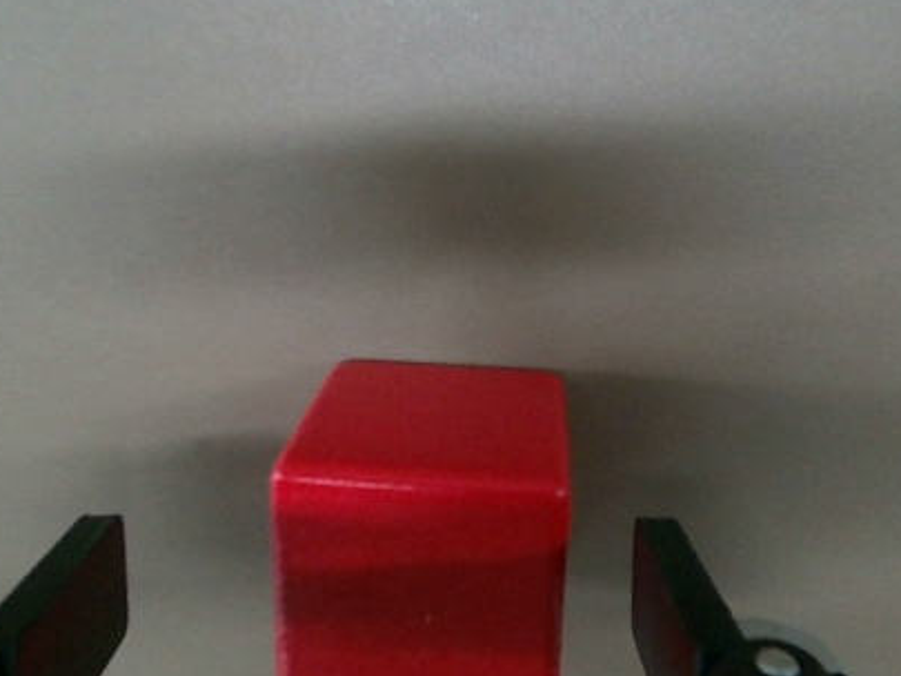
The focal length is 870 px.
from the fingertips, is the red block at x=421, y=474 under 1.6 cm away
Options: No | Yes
No

